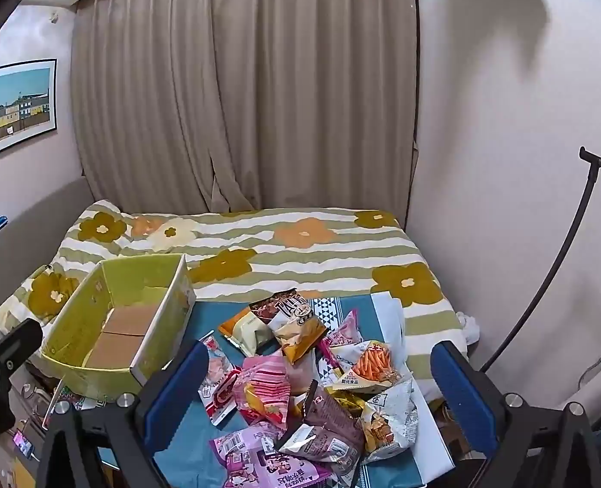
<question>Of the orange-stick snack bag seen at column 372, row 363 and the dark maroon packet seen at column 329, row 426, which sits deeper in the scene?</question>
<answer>the orange-stick snack bag</answer>
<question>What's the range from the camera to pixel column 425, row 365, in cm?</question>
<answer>60.0 cm</answer>
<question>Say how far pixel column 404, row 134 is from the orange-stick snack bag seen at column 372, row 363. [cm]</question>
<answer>143.1 cm</answer>
